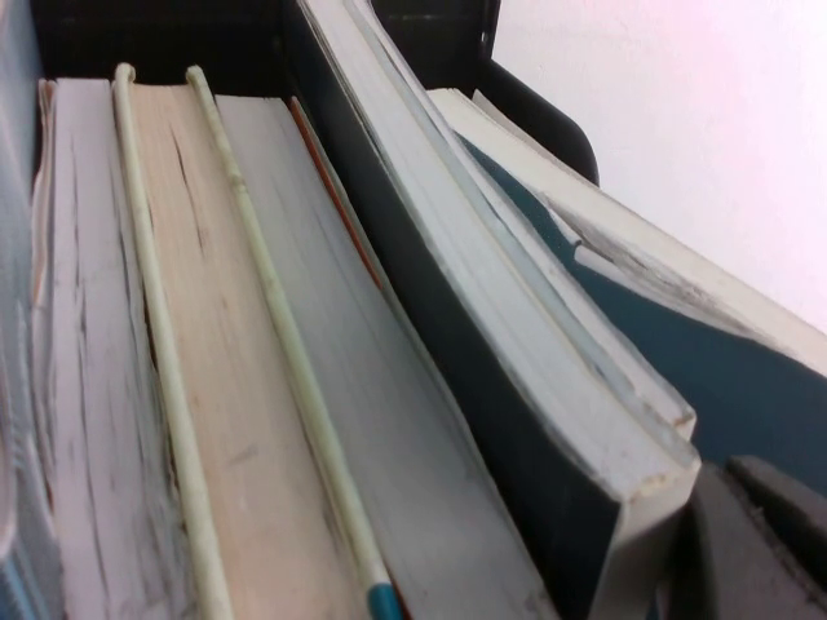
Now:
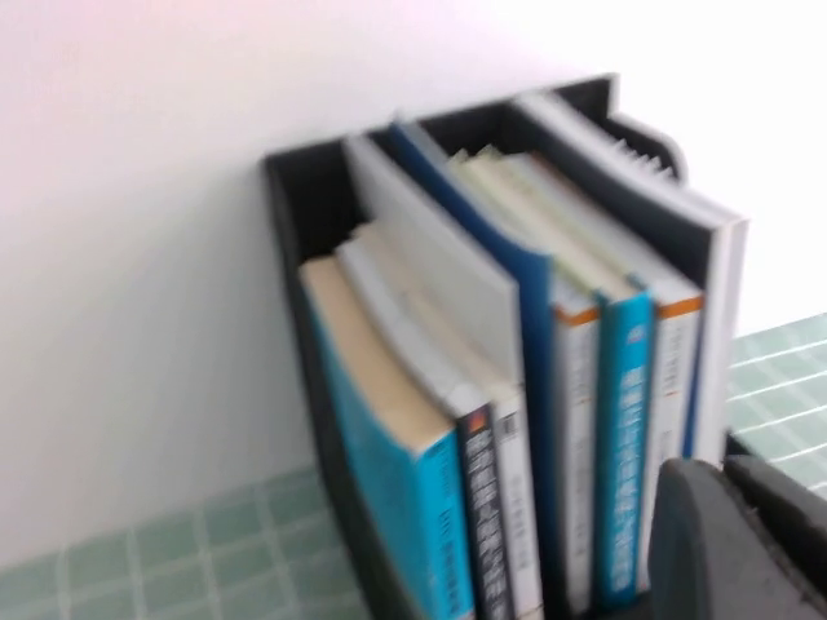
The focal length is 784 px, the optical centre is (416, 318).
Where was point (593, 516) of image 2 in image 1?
out of view
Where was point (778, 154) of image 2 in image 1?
[697, 199]
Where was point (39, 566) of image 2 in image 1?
out of view
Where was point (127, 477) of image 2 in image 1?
out of view
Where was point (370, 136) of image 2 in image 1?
out of view
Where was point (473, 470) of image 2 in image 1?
out of view
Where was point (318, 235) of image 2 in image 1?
out of view
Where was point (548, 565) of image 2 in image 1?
out of view
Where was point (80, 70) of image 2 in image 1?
out of view
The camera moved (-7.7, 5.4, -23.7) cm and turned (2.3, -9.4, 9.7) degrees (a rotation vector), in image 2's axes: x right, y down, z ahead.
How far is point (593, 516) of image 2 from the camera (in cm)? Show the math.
In image 1: out of view, so can't triangulate
Estimated depth ≈ 44.0 cm
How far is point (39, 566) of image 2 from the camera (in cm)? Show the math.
In image 1: out of view, so can't triangulate
Estimated depth ≈ 59.2 cm
